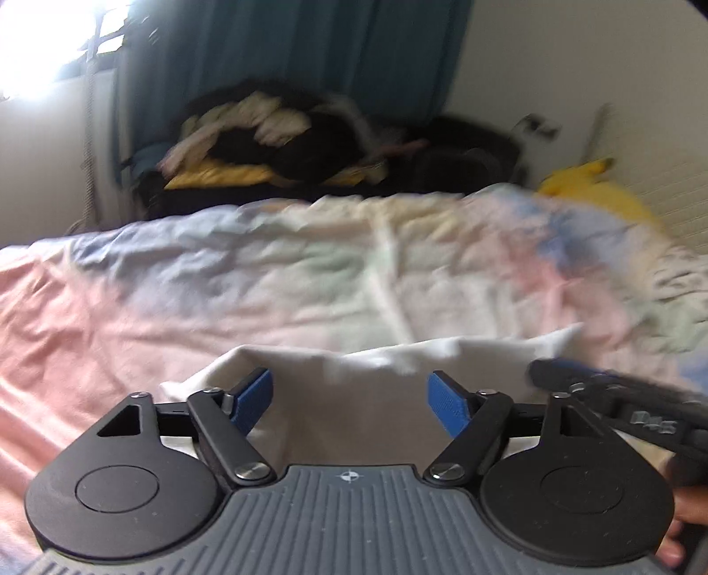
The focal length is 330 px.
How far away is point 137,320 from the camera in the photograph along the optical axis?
0.24 m

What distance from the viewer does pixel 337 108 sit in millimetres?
1113

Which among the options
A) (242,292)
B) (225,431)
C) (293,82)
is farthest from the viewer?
(293,82)

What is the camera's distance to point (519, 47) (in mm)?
1151

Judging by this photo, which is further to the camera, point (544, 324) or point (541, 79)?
point (541, 79)

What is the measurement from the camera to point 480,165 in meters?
1.09

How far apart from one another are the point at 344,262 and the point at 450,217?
0.24 m

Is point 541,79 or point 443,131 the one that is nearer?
point 541,79

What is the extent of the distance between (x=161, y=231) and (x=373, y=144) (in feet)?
3.49

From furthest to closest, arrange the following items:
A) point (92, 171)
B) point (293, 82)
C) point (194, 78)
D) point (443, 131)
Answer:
point (443, 131)
point (293, 82)
point (194, 78)
point (92, 171)

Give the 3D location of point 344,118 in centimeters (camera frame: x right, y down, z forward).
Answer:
(-1.7, -65.3, 109.7)

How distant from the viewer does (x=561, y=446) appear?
0.197 ft

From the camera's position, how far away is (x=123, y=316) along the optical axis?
0.24 metres

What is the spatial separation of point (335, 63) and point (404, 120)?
551mm

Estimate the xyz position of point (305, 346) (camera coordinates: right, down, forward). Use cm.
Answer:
(-3.6, 4.3, 27.5)

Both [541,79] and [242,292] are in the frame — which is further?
[541,79]

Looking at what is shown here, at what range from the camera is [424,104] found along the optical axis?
5.315 ft

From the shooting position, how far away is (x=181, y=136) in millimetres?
1026

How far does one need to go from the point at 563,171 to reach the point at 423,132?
946mm

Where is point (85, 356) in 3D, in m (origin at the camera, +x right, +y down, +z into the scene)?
(-0.209, 0.048, 0.198)

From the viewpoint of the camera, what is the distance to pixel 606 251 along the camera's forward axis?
61.4 cm

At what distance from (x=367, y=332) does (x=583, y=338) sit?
31.1 cm

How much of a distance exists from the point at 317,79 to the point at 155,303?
1396 mm
